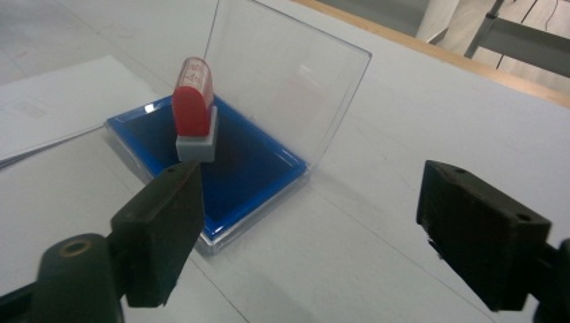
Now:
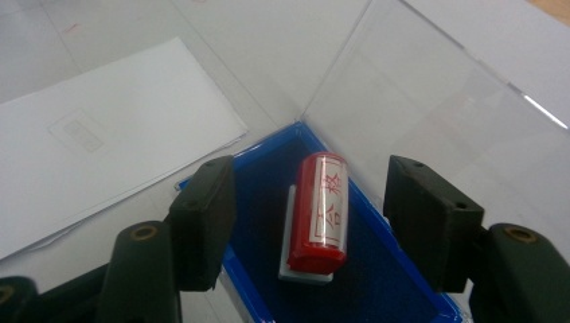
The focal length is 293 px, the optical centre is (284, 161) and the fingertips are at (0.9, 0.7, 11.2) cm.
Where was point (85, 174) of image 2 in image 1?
[31, 129]
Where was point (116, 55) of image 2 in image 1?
[59, 67]
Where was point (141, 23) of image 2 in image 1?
[80, 49]
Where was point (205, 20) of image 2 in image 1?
[131, 46]
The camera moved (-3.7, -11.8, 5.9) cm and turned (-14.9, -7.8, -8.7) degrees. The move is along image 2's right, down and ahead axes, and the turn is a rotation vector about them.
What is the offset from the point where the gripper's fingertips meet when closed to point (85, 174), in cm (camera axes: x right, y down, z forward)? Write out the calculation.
Same point in image 1: (31, 129)
Lens distortion: small
With the camera's turn undone = (31, 129) rotated by (14.9, 7.8, 8.7) degrees = (91, 20)
Disparity in y = 20 - 174 = -154 px
Pixels from centre = 20 - 161 = -141 px
Depth = (focal length * move down - pixels from centre * move ahead) / disparity = (293 * (-11.8) - (-141) * 5.9) / (-154) = (-3457.4 - (-831.9)) / (-154) = -2625.5 / (-154) = 17.0 cm
Right of the camera = (x - centre x) * depth / focal length = (85 - 284) * 17.0 / 293 = -11.5 cm
Down from the camera = (y - centre y) * depth / focal length = (174 - 161) * 17.0 / 293 = 0.8 cm
From the fingertips = (right, down, depth) - fingertips = (-11.5, 0.8, 17.0) - (0.9, 0.7, 11.2) = (-12.4, 0.1, 5.8) cm
Would the fingertips close on that exact spot? no
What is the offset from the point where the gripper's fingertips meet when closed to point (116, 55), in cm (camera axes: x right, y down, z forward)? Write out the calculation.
Same point in image 1: (59, 67)
Lens distortion: small
With the camera's turn undone = (59, 67) rotated by (14.9, 7.8, 8.7) degrees = (114, -46)
Disparity in y = -46 - 55 = -101 px
Pixels from centre = -46 - 161 = -207 px
Depth = (focal length * move down - pixels from centre * move ahead) / disparity = (293 * (-11.8) - (-207) * 5.9) / (-101) = (-3457.4 - (-1221.3)) / (-101) = -2236.1 / (-101) = 22.1 cm
Right of the camera: about -12.8 cm
Down from the camera: about -8.0 cm
From the fingertips = (right, down, depth) - fingertips = (-12.8, -8.0, 22.1) - (0.9, 0.7, 11.2) = (-13.7, -8.7, 10.9) cm
Would the fingertips close on that exact spot? no
